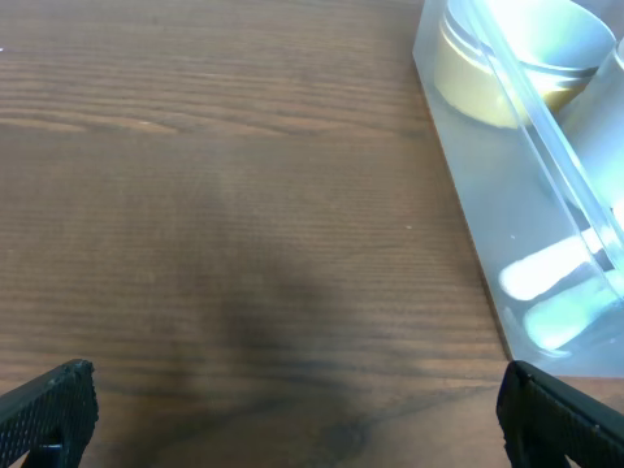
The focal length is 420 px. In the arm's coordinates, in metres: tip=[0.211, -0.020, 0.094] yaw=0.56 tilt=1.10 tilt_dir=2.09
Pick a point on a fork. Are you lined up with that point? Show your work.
Fork: at (529, 277)
Where the gripper would land if lowered straight down: (265, 461)
Error right in the picture: about 0.120 m
Error up in the picture: about 0.072 m
Picture right, in the arm's axes = (cos(yaw), sin(yaw)) = (cos(0.56), sin(0.56)) = (0.847, 0.531)
Picture up, in the arm's axes = (-sin(yaw), cos(yaw)) = (-0.531, 0.847)
Move = error right * picture right + error up * picture up = 0.120 * (0.847, 0.531) + 0.072 * (-0.531, 0.847) = (0.063, 0.125) m
New position = tip + move = (0.211, -0.020) + (0.063, 0.125) = (0.274, 0.105) m
Distance to move = sqrt(0.063^2 + 0.125^2) = 0.140 m
Lined up (within 0.02 m)? 0.140 >= 0.02, so no
